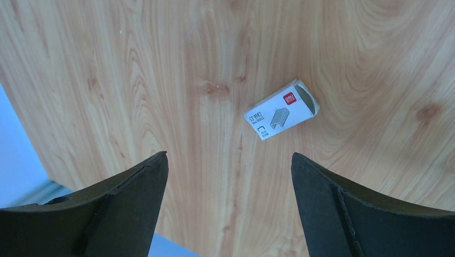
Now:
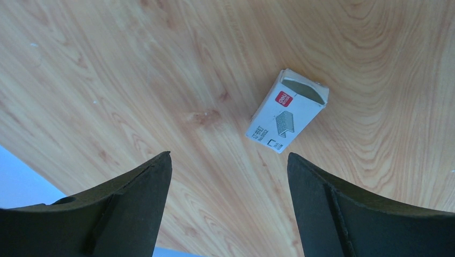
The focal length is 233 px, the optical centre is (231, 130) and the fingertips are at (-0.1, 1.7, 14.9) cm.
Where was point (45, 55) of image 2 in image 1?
out of view
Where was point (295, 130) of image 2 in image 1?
[284, 125]
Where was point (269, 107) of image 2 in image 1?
[275, 100]
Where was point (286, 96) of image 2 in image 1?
[292, 97]
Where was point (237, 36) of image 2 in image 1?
[278, 40]
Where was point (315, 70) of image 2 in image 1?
[317, 90]
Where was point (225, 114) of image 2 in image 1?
[233, 94]
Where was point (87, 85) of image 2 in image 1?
[124, 14]
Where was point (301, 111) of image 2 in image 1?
[296, 113]
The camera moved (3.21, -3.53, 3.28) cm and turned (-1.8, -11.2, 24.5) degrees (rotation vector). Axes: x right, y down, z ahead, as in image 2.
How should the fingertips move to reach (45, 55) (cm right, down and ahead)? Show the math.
Same point in image 1: out of view, so can't triangulate
Depth ≈ 20.1 cm
Right of the camera ≈ -16.3 cm
Down from the camera ≈ -6.6 cm
From the fingertips = (right, down, depth) − fingertips = (-16.3, -6.6, 20.1) − (-0.1, 1.7, 14.9) = (-16.2, -8.3, 5.2) cm
Between the fingers? no
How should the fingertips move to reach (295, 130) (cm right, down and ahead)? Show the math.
Same point in image 1: (284, 125)
Lens distortion: small
Corrected for the turn = (284, 125) rotated by (1.8, 11.2, -24.5) degrees = (324, 84)
Parallax in y = 84 − 130 = -46 px
Pixels from centre = 84 − 130 = -46 px
Depth = (focal length × move down − pixels from centre × move ahead) / parallax = (233 × (-3.53) − (-46) × 3.28) / (-46) = (-822.49 − (-150.88)) / (-46) = -671.61 / (-46) = 14.6 cm
Right of the camera = (x − centre x) × depth / focal length = (295 − 231) × 14.6 / 233 = 4.0 cm
Down from the camera = (y − centre y) × depth / focal length = (130 − 130) × 14.6 / 233 = 0.0 cm
From the fingertips = (right, down, depth) − fingertips = (4.0, 0.0, 14.6) − (-0.1, 1.7, 14.9) = (4.1, -1.7, -0.3) cm
Between the fingers? maybe
